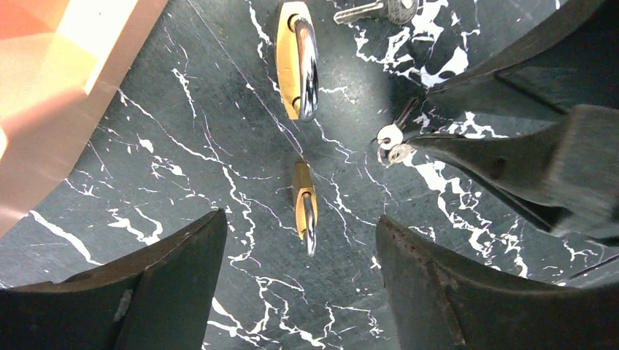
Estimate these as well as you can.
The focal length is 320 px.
fingertip proximity the long brass padlock at pixel column 304, row 191 or the thin silvery key at pixel column 396, row 14: the long brass padlock
